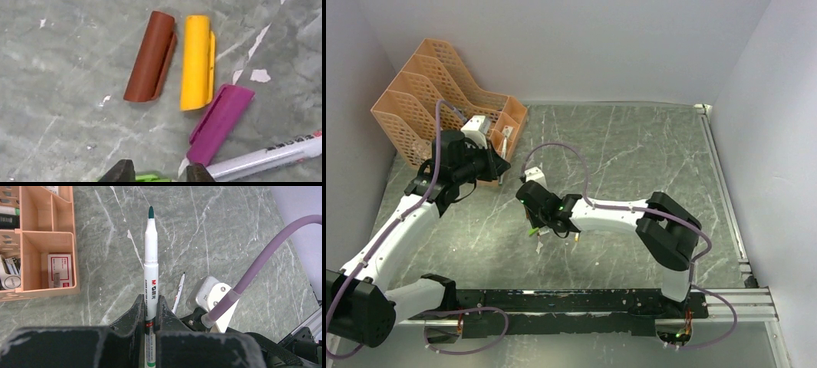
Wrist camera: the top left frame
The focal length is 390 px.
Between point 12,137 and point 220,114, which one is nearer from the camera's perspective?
point 220,114

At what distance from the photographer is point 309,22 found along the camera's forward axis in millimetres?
178

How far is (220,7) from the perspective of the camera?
182 mm

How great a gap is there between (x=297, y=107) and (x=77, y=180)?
0.369 ft

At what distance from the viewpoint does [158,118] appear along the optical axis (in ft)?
0.62

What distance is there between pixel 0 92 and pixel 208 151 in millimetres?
106

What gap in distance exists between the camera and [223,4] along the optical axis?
0.18 m

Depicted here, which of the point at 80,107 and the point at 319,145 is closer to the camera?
the point at 319,145

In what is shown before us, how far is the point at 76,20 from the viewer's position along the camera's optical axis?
19.0 centimetres

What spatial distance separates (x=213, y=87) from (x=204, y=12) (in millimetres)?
35

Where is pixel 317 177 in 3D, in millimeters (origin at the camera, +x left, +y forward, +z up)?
(-74, 181, -41)

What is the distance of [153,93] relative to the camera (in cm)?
18.2

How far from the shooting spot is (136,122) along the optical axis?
19.0 centimetres

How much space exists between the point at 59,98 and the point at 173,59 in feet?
0.19

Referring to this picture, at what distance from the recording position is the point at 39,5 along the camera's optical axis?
192 mm

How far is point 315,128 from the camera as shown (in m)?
0.18

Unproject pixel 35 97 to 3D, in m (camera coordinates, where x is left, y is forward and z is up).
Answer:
(0.062, 0.195, -0.003)

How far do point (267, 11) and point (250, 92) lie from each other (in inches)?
1.51

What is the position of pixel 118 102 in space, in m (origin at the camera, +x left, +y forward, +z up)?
(0.021, 0.190, -0.006)

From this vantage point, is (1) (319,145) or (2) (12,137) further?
(2) (12,137)

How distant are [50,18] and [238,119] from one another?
0.10 m
